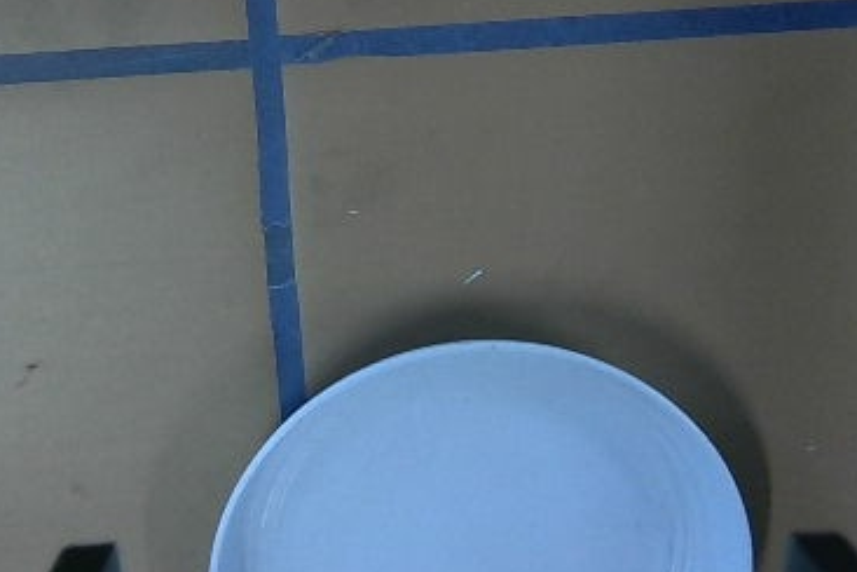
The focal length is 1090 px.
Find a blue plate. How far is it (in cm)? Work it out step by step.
Pixel: (488, 540)
Endpoints: (216, 538), (748, 538)
Apparent size = 748 − 216 = 532 px
Actual size ≈ 19.3 cm
Distance from the camera = focal length × actual size / apparent size = 1090 × 19.3 / 532 = 39.5 cm
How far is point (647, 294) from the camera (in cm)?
39.5
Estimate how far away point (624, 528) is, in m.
0.417
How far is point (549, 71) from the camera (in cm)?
37.2
